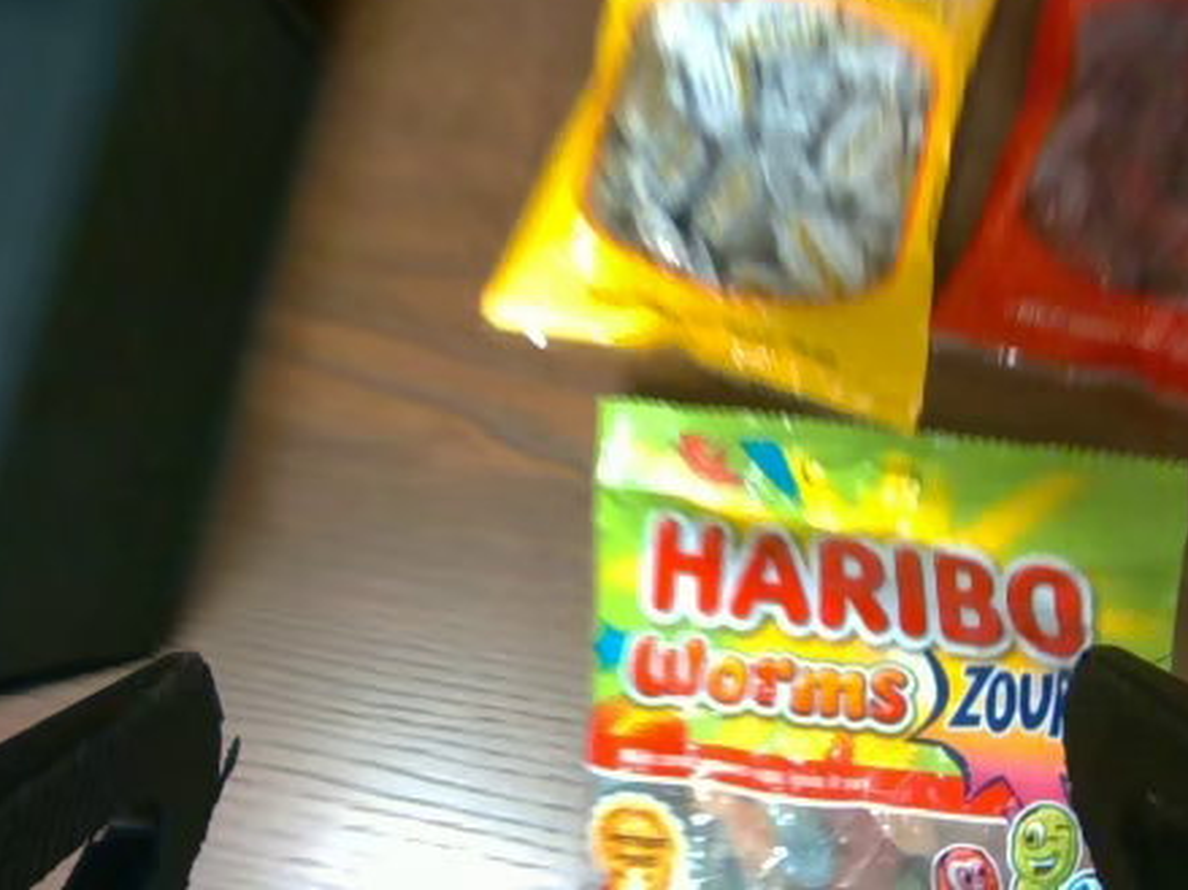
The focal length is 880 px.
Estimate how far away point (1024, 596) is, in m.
0.21
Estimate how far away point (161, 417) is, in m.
0.21
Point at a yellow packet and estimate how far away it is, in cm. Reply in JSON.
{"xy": [729, 223], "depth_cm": 21.7}
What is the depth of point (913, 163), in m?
0.21
